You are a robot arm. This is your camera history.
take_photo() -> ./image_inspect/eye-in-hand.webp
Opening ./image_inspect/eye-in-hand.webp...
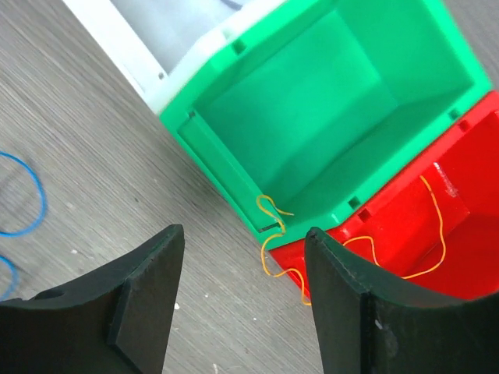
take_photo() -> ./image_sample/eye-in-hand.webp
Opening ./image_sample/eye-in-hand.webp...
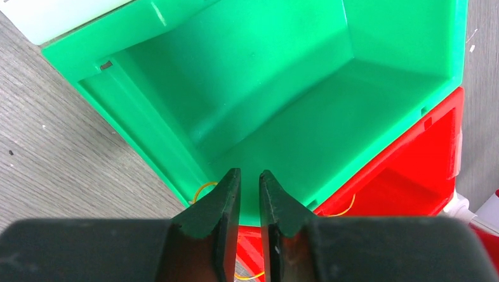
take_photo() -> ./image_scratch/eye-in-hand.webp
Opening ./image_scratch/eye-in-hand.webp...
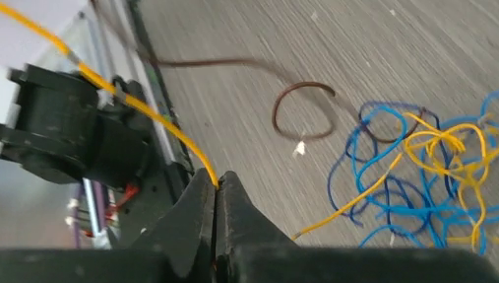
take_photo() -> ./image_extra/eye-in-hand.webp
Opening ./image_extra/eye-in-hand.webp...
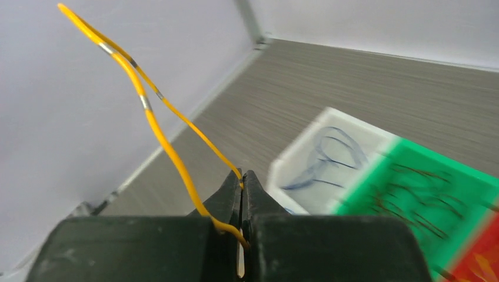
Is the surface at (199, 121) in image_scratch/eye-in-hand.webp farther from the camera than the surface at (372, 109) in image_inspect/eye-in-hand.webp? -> yes
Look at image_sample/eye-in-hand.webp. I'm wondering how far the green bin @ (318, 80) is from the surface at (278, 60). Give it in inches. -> 1.6 in
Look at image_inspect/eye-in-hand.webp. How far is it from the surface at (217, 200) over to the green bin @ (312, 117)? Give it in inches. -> 4.0 in
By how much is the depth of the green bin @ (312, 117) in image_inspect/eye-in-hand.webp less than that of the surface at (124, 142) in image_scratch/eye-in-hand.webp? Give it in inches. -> 4.6 in
